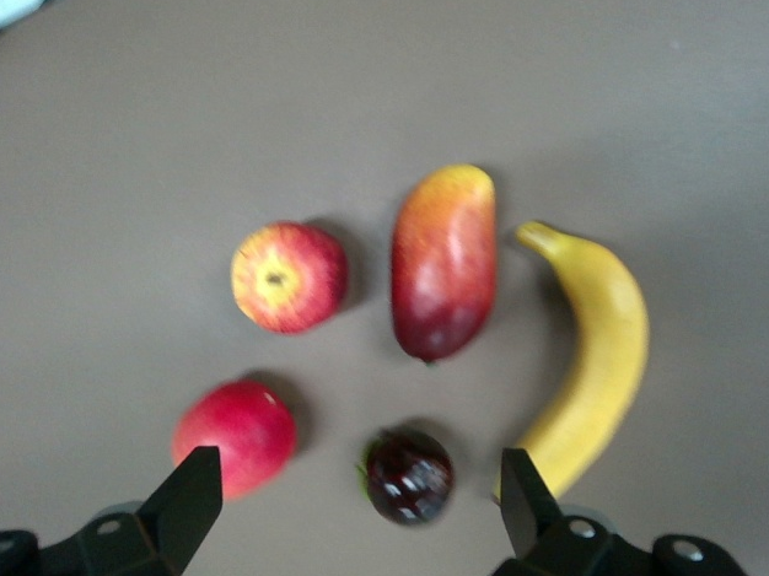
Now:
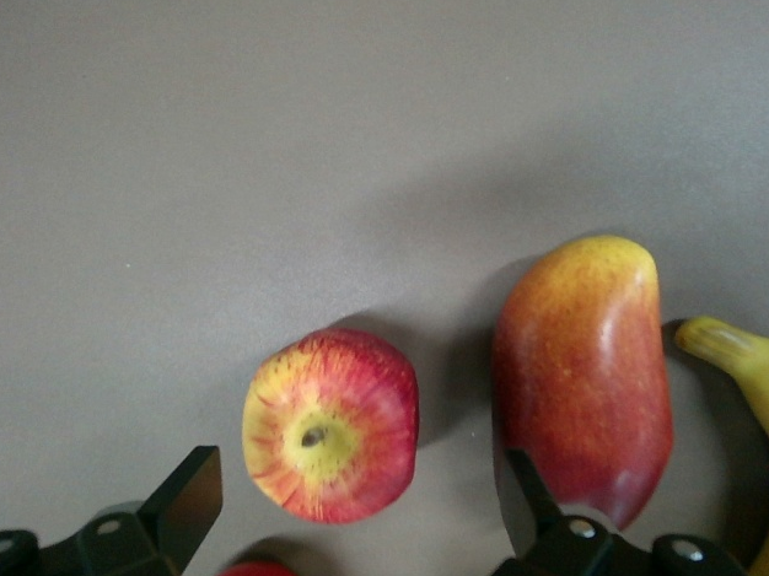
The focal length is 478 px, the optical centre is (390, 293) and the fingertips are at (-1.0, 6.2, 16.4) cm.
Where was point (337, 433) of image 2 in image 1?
[287, 276]
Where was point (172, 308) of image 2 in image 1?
[191, 212]
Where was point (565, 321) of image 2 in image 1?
[427, 215]
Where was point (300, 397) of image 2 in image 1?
[266, 253]
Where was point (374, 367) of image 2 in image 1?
[312, 239]
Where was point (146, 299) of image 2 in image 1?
[173, 205]
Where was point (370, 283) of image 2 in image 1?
[322, 197]
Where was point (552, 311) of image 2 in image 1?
[420, 209]
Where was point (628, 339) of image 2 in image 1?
[463, 226]
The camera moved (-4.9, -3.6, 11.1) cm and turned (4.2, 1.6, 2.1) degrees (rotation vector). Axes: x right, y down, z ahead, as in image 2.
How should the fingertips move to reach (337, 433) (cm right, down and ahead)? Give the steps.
In image 1: (287, 276)
Lens distortion: small
Without the rotation = (287, 276) rotated by (-4.2, -1.6, -2.1) degrees = (273, 315)
Parallax in y = 315 − 433 = -118 px
Pixels from centre = 315 − 293 = 22 px
Depth = (focal length × move down − pixels from centre × move ahead) / parallax = (478 × (-3.6) − 22 × 11.1) / (-118) = (-1720.8 − 244.2) / (-118) = -1965 / (-118) = 16.7 cm
Right of the camera = (x − centre x) × depth / focal length = (337 − 390) × 16.7 / 478 = -1.9 cm
Down from the camera = (y − centre y) × depth / focal length = (433 − 293) × 16.7 / 478 = 4.9 cm
Offset = (right, down, depth) − fingertips = (-1.9, 4.9, 16.7) − (-1.0, 6.2, 16.4) = (-0.9, -1.3, 0.3) cm
If I closed now, would that point be between the fingertips? maybe
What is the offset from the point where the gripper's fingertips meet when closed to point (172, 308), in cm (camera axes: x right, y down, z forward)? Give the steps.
In image 1: (191, 212)
Lens distortion: small
Without the rotation = (191, 212) rotated by (-4.2, -1.6, -2.1) degrees = (175, 254)
Parallax in y = 254 − 308 = -54 px
Pixels from centre = 254 − 293 = -39 px
Depth = (focal length × move down − pixels from centre × move ahead) / parallax = (478 × (-3.6) − (-39) × 11.1) / (-54) = (-1720.8 − (-432.9)) / (-54) = -1287.9 / (-54) = 23.9 cm
Right of the camera = (x − centre x) × depth / focal length = (172 − 390) × 23.9 / 478 = -10.9 cm
Down from the camera = (y − centre y) × depth / focal length = (308 − 293) × 23.9 / 478 = 0.8 cm
Offset = (right, down, depth) − fingertips = (-10.9, 0.8, 23.9) − (-1.0, 6.2, 16.4) = (-9.9, -5.4, 7.5) cm
If I closed now, would that point be between the fingertips? no
